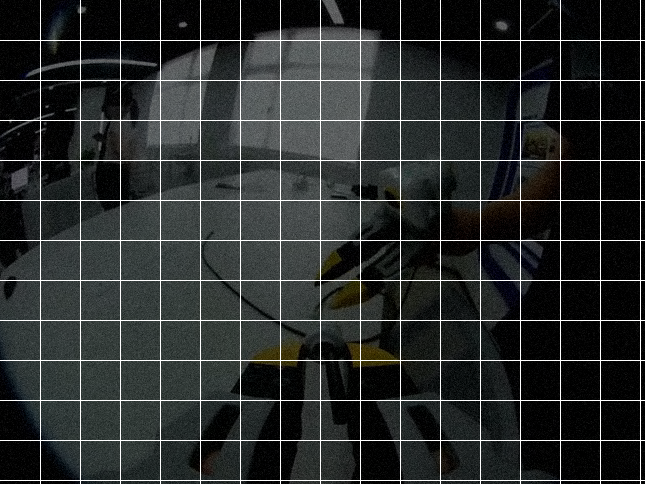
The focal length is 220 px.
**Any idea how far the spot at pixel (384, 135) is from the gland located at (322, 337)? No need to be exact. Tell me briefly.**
Somewhere around 2.3 m.

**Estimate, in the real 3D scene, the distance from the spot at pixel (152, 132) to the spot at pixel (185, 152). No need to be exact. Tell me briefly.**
Approximately 1.4 m.

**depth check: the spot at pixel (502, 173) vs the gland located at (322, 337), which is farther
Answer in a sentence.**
The spot at pixel (502, 173) is more distant.

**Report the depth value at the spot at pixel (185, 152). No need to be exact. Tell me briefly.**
2.8 m from the camera.

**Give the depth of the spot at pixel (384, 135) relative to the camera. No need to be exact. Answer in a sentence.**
That's 2.0 m.

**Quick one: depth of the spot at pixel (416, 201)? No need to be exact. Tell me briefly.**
Roughly 0.2 m from the viewpoint.

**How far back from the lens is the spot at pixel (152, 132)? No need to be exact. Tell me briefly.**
Roughly 2.9 m from the viewpoint.

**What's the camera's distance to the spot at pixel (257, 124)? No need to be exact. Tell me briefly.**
Estimated at 2.5 m.

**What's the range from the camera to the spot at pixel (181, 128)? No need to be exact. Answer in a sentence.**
The depth is 2.8 m.

